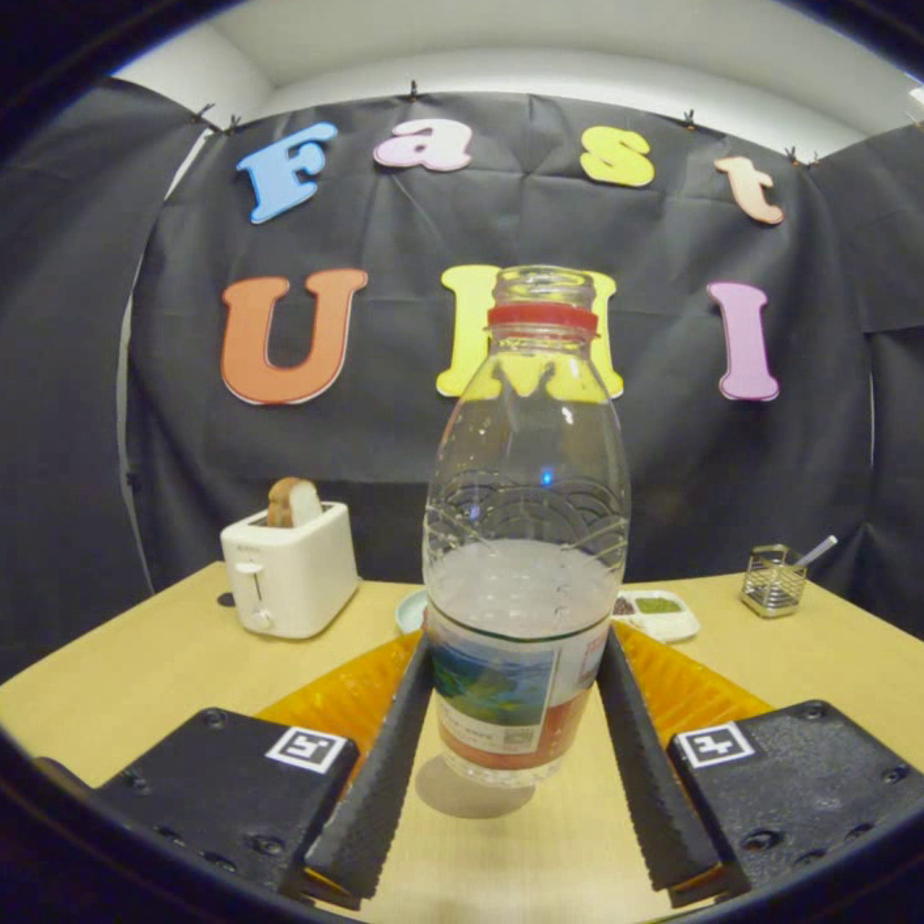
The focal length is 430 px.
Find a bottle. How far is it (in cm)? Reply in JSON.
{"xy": [530, 490], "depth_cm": 10.3}
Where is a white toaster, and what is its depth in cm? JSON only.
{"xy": [292, 568], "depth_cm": 45.6}
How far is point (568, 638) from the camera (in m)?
0.107
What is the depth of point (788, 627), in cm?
48.6
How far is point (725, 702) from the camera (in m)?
0.088
